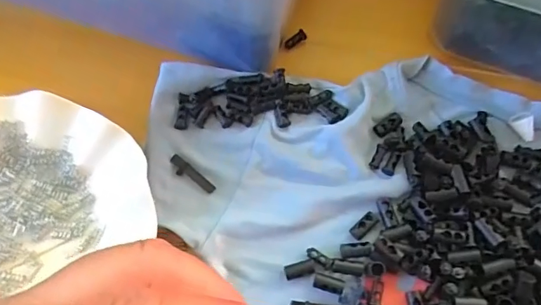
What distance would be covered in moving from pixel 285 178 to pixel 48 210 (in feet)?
0.50

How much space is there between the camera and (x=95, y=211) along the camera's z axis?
0.29m

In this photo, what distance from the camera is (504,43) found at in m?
0.32

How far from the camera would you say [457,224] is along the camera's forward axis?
281 mm

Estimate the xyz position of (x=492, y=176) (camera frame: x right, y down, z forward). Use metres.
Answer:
(0.137, 0.015, 0.286)

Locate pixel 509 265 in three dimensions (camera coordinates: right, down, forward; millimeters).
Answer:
(137, 65, 266)

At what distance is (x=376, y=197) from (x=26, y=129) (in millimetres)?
230

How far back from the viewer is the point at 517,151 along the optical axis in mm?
300

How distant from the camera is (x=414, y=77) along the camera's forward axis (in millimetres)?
320

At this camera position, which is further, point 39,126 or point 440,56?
point 440,56

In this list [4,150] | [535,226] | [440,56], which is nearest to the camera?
[535,226]

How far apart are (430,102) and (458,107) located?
0.063ft

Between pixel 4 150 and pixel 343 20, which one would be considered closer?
pixel 4 150

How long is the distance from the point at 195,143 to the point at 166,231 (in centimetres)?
6.2

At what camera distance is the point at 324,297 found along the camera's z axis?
0.899 ft

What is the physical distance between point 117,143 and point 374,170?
16.5cm

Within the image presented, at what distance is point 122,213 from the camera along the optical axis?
285 mm

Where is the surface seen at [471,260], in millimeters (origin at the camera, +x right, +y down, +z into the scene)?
(116, 62, 268)

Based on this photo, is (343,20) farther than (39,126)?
Yes

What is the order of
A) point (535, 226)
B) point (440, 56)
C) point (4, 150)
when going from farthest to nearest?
point (440, 56) > point (4, 150) > point (535, 226)

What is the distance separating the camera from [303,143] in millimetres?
303

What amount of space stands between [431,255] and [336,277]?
5.7 cm

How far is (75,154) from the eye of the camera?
300mm
